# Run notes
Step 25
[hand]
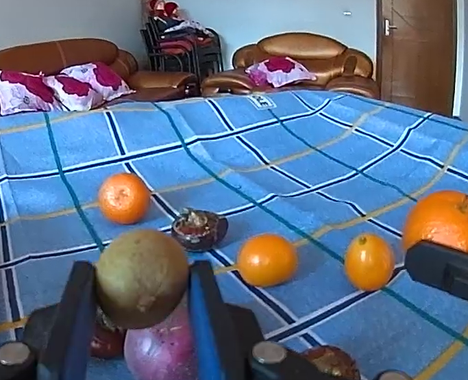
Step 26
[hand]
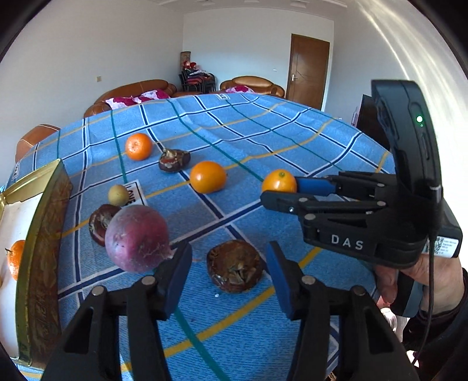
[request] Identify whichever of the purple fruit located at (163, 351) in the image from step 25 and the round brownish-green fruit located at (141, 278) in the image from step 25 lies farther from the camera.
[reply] the purple fruit
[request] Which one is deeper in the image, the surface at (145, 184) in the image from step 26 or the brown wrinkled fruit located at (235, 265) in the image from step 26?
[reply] the surface at (145, 184) in the image from step 26
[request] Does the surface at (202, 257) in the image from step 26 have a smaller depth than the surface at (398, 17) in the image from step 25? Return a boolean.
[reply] true
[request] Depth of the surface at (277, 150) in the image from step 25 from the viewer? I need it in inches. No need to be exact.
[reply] approximately 21 in
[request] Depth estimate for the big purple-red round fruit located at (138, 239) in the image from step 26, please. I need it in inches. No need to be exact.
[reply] approximately 4 in
